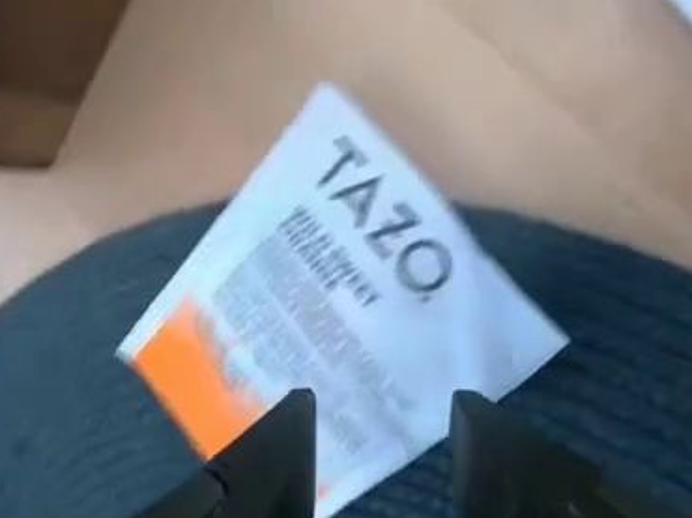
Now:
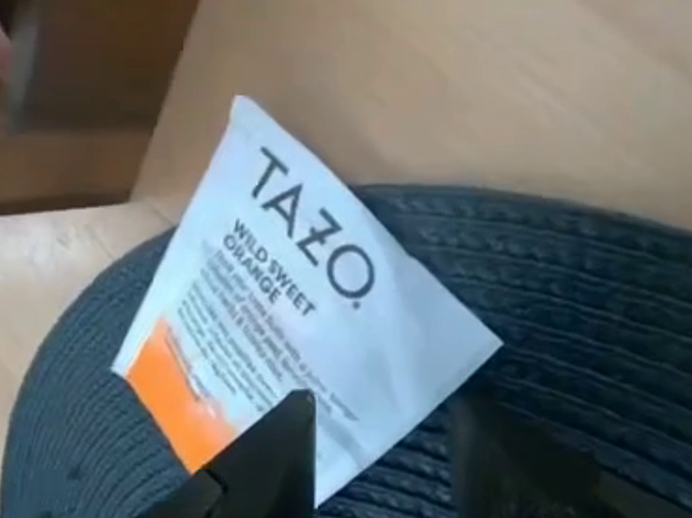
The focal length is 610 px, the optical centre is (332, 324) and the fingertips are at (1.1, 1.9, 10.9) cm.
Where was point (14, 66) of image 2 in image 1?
out of view
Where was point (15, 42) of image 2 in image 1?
out of view
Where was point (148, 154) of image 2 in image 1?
[74, 127]
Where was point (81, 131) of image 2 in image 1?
[15, 96]
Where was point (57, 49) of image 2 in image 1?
[3, 15]
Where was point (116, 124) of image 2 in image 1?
[46, 94]
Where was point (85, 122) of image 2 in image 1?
[19, 88]
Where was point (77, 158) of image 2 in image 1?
[10, 120]
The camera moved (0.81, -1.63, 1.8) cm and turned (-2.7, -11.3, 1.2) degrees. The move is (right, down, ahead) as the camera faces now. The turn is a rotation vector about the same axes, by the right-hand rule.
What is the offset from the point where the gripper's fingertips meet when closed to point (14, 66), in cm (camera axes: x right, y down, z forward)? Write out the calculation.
Match in image 1: out of view, so can't triangulate
Depth ≈ 11.4 cm
Right of the camera = (x − centre x) × depth / focal length = (14 − 332) × 11.4 / 610 = -5.9 cm
Down from the camera = (y − centre y) × depth / focal length = (66 − 324) × 11.4 / 610 = -4.8 cm
Offset = (right, down, depth) − fingertips = (-5.9, -4.8, 11.4) − (1.1, 1.9, 10.9) = (-7.0, -6.7, 0.5) cm
Between the fingers? no
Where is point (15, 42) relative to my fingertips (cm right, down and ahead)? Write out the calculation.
Match in image 1: out of view, so can't triangulate
Depth ≈ 11.1 cm
Right of the camera = (x − centre x) × depth / focal length = (15 − 332) × 11.1 / 610 = -5.8 cm
Down from the camera = (y − centre y) × depth / focal length = (42 − 324) × 11.1 / 610 = -5.1 cm
Offset = (right, down, depth) − fingertips = (-5.8, -5.1, 11.1) − (1.1, 1.9, 10.9) = (-6.9, -7.0, 0.2) cm
Between the fingers? no
